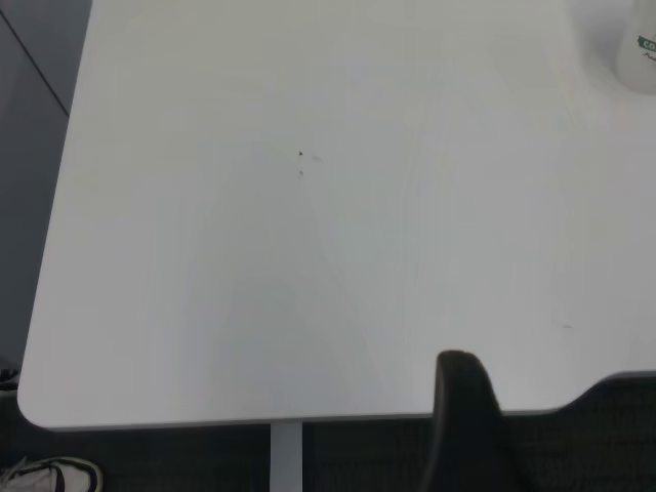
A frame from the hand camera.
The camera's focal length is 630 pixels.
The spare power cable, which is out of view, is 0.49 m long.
Which is the more distant of point column 51, row 131 and point column 152, row 46? Return JSON.
Answer:
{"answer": "point column 51, row 131"}
The cup at column 641, row 57 — depth, in millimetres? Roughly is fine. Return JSON.
Answer:
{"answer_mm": 549}
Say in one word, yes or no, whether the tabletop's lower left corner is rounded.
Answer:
Yes
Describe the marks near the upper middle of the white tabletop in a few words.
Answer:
a few small dark specks
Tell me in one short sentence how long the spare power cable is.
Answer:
The spare power cable is 0.49 m long.
Compute the depth of point column 638, row 368 in camera coordinates. Answer in millimetres. Roughly is fine. Return JSON.
Answer:
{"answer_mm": 464}
Would point column 639, row 270 be more than 1100 millimeters from the camera in this shot? Return JSON.
Answer:
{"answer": false}
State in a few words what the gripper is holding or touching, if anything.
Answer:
nothing visible
